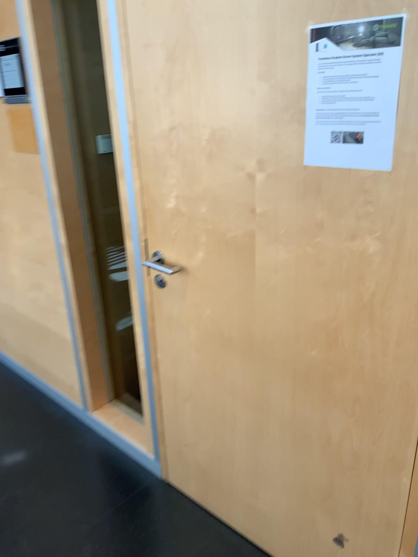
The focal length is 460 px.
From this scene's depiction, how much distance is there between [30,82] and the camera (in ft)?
5.88

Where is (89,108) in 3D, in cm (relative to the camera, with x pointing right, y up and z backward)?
(-50, 68, -194)

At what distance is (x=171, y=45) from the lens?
1288 millimetres

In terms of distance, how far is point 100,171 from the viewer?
211 centimetres

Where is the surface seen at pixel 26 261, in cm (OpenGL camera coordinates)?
(-99, 6, -252)

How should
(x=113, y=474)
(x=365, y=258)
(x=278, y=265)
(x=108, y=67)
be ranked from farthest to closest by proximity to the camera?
1. (x=113, y=474)
2. (x=108, y=67)
3. (x=278, y=265)
4. (x=365, y=258)

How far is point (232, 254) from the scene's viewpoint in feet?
4.51

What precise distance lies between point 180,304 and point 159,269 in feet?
0.48

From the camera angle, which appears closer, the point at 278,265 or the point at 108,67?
the point at 278,265

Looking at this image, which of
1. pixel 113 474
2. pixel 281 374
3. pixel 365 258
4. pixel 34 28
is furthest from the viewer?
pixel 113 474

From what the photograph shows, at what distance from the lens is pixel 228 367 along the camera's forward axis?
5.05 ft

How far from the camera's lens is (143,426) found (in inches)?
86.8

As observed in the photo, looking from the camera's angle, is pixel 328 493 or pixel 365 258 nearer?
pixel 365 258

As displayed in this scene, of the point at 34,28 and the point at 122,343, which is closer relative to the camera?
the point at 34,28

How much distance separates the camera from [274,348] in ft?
4.50

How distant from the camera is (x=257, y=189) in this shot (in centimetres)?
124

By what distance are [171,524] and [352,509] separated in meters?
0.78

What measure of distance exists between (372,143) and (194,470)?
1454 mm

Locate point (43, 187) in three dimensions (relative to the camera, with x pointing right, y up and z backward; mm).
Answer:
(-704, 365, -1991)

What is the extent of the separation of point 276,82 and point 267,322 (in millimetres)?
647

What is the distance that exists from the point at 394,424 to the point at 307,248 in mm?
491

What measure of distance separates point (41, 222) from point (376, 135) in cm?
174

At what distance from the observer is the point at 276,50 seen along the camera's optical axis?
107cm
